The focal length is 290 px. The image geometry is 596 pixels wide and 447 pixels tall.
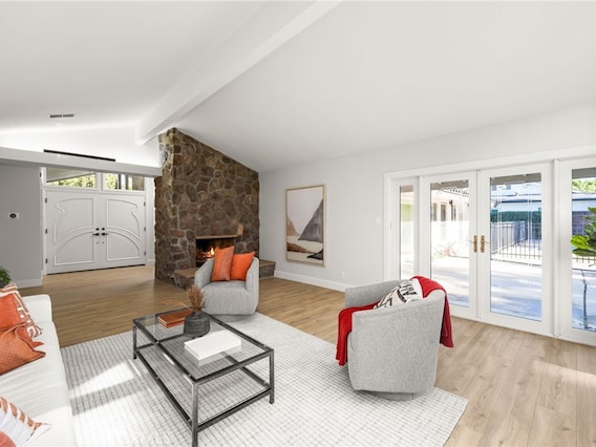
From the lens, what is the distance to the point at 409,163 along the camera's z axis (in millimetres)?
4214

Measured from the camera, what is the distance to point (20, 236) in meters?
5.08

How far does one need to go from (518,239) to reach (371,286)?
6.80ft

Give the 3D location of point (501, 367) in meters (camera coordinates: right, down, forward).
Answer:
(1.76, 1.25, 2.54)

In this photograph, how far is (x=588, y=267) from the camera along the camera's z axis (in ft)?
10.1

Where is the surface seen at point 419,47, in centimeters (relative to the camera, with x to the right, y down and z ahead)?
(109, -159, 264)

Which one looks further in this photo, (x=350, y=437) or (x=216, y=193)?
(x=216, y=193)

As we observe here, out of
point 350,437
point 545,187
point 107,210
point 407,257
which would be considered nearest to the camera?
point 350,437

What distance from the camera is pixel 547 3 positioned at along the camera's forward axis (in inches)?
82.8

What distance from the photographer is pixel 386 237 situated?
14.7ft

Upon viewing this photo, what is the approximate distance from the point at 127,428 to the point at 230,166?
17.0 feet

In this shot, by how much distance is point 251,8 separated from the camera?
2.52 meters

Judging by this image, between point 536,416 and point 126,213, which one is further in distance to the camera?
point 126,213

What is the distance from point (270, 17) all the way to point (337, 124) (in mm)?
1903

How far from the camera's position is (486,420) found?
6.20 feet

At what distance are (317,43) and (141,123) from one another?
3983mm

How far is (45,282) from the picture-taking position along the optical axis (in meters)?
5.71

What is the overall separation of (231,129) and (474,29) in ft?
12.2

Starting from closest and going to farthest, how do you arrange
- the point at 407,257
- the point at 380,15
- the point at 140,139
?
the point at 380,15 < the point at 407,257 < the point at 140,139

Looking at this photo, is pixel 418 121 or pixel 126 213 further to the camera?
pixel 126 213

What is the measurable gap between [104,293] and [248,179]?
3538 millimetres

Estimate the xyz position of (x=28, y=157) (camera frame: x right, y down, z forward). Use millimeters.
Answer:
(-4195, -1021, 4396)

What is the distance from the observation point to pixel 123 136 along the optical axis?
555 cm
